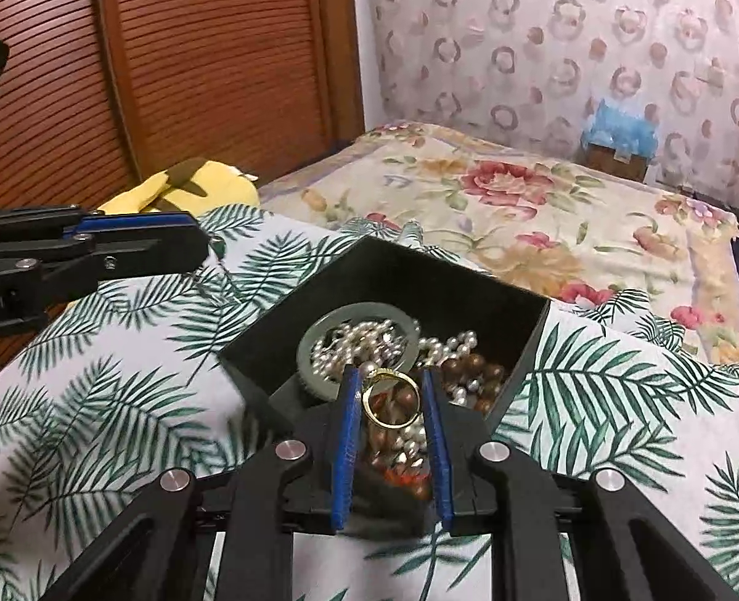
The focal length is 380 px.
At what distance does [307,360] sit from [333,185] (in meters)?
0.849

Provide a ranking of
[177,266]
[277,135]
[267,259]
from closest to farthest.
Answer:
[177,266]
[267,259]
[277,135]

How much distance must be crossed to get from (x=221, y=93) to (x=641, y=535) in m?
1.131

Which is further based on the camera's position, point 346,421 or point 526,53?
point 526,53

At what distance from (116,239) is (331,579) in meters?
0.171

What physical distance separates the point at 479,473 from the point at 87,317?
39.8 centimetres

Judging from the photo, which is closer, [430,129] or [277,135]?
[277,135]

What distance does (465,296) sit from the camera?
22.0 centimetres

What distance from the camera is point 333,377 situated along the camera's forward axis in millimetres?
210

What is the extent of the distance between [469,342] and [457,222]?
2.327 ft

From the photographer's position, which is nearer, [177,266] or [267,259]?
[177,266]

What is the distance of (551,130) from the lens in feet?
5.452

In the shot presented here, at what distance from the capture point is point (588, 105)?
1469 mm

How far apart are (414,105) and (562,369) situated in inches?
85.54

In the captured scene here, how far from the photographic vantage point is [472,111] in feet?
6.073

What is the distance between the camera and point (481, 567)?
140mm

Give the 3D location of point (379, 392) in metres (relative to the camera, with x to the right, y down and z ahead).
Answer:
(0.005, 0.049, 0.197)

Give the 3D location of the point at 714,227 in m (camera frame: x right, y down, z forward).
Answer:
(1.030, -0.209, 0.767)

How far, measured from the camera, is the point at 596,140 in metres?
1.448

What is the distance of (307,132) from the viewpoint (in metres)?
1.206

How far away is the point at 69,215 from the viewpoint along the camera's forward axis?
0.414ft

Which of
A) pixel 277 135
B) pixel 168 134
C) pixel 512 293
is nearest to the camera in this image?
pixel 512 293

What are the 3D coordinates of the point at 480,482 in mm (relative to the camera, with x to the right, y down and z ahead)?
(23, 40, 73)
